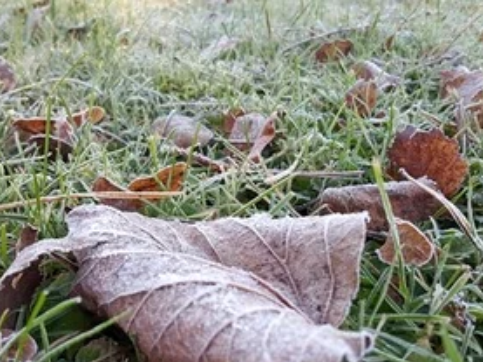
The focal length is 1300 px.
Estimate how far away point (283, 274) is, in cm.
30.0
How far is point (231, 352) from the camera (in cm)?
26.1
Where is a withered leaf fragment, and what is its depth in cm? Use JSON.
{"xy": [224, 296], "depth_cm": 27.6}
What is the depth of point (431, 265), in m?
0.325
